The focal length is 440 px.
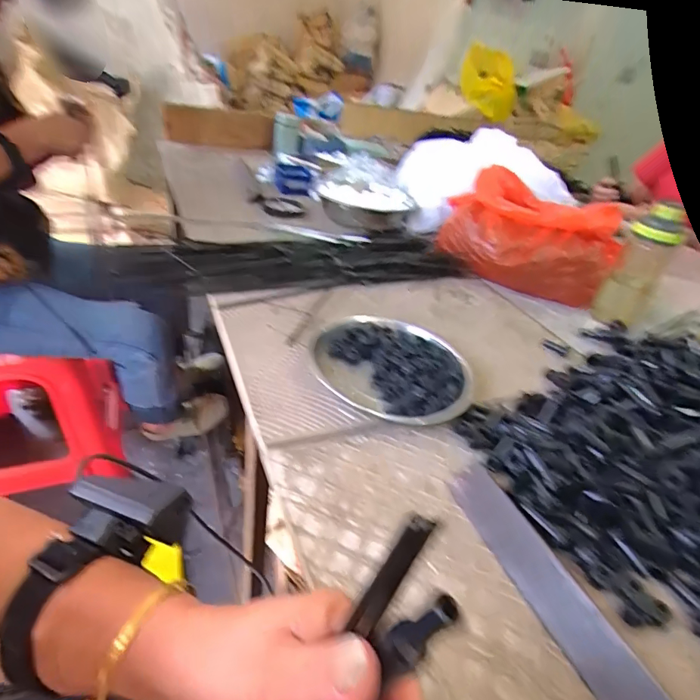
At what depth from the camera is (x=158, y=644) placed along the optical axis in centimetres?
19.8

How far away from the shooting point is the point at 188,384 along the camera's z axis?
140.5cm

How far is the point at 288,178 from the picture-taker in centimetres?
112.6

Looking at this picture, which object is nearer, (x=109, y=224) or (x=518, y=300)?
(x=518, y=300)

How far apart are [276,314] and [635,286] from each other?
57.8 cm

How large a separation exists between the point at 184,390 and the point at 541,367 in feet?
3.75

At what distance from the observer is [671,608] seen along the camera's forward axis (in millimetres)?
328

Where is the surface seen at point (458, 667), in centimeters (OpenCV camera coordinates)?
(6.7, 19.7, 27.4)

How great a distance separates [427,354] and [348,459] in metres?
0.19

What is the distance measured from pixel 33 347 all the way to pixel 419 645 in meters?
1.00

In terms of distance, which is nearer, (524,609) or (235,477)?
(524,609)

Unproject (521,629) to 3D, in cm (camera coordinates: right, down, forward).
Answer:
(11.7, 19.1, 30.1)

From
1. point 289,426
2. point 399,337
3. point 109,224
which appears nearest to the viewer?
point 289,426

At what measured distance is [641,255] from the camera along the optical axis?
663 millimetres

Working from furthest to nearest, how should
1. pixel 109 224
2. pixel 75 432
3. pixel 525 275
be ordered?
pixel 109 224, pixel 75 432, pixel 525 275

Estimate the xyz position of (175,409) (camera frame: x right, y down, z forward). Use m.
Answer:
(-0.436, 0.148, 1.097)

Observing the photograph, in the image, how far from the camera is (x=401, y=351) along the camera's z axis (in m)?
0.53

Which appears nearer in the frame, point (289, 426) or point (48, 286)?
point (289, 426)

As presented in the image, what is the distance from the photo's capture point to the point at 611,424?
457mm

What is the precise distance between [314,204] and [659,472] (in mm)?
809

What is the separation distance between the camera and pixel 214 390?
140.6 cm

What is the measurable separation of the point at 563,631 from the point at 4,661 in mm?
329

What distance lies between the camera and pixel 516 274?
76.1 cm
